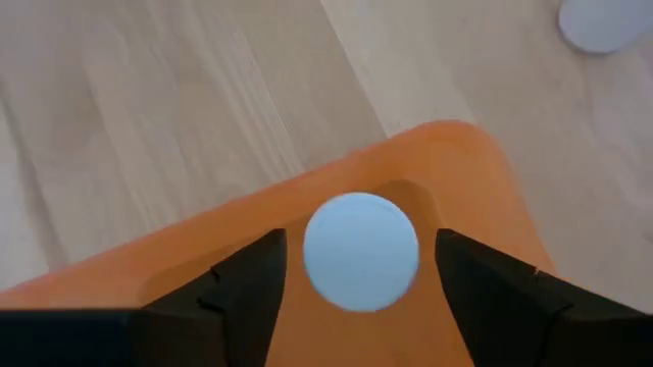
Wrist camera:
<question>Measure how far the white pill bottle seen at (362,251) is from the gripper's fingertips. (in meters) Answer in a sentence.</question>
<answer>From the end effector fingertips to the white pill bottle seen at (362,251) it is 0.010 meters.</answer>
